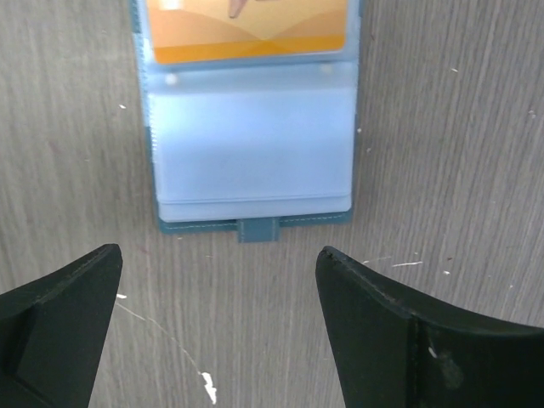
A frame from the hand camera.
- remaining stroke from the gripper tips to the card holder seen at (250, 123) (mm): 58
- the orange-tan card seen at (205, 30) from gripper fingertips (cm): 9.6
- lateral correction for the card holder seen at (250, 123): right
